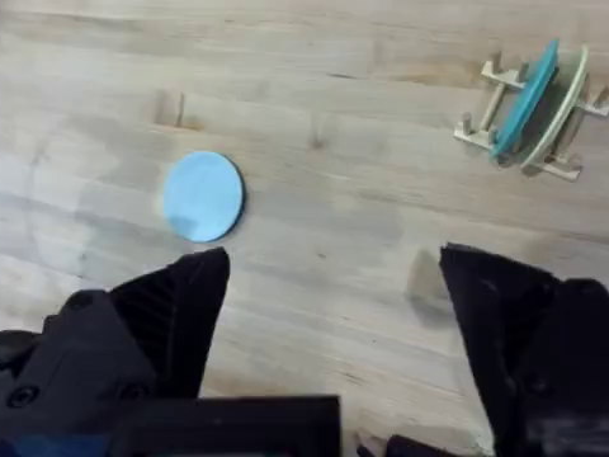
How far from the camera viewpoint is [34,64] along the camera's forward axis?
0.718 m

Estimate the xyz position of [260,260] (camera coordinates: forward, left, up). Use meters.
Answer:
(0.567, 0.052, -0.039)

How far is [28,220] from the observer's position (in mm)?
708

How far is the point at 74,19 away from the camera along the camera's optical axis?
69.4cm

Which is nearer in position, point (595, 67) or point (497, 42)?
point (595, 67)

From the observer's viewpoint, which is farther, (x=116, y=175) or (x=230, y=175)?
(x=116, y=175)

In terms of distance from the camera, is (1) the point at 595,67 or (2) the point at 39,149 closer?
(1) the point at 595,67

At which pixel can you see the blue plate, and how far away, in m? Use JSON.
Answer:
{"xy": [203, 196], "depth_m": 0.594}

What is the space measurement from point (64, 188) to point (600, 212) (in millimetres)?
681

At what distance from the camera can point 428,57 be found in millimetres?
504

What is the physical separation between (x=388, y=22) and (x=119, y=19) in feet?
1.269

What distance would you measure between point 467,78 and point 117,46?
48.0 centimetres

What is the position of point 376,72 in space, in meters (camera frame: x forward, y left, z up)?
(0.524, -0.082, 0.178)

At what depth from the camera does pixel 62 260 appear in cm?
68.0

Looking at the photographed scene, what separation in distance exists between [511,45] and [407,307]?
0.300 m

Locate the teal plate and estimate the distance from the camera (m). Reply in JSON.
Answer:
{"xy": [527, 89], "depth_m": 0.362}

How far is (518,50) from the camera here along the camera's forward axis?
18.48 inches

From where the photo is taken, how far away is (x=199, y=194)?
23.50 inches

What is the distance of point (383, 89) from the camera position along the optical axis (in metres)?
0.520
